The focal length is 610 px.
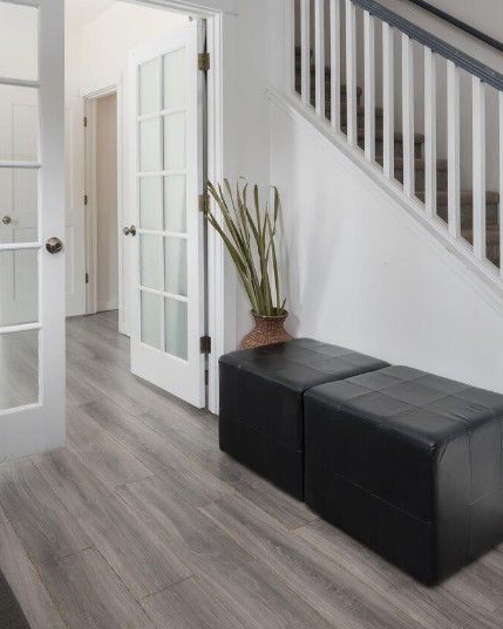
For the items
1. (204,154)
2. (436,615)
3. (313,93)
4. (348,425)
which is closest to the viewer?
(436,615)

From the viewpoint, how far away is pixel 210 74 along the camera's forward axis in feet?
10.1

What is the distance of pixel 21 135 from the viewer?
256 cm

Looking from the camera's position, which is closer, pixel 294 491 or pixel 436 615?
pixel 436 615

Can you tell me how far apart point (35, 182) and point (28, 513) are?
134 cm

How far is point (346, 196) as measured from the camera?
2.77 m

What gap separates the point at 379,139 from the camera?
351 cm

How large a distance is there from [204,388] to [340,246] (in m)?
1.07

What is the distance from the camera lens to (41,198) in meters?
2.62

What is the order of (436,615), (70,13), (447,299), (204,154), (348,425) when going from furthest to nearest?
(70,13) → (204,154) → (447,299) → (348,425) → (436,615)

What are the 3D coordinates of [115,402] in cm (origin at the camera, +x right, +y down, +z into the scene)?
(-75, 49, 341)

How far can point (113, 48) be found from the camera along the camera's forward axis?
5.08m

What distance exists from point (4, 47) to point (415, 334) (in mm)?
2024

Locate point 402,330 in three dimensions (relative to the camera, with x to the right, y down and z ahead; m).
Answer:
(0.64, 0.07, 2.57)

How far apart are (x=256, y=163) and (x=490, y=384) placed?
1658 millimetres

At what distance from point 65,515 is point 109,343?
2677 millimetres

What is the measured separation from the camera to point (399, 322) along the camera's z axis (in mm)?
2584

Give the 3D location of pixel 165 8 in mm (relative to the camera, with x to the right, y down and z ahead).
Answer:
(-402, -1440, 2915)

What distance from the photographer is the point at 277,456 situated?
2.36 m

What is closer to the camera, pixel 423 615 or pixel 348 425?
pixel 423 615

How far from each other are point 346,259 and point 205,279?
79cm

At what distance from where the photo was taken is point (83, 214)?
5.88m

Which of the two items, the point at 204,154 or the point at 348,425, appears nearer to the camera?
the point at 348,425
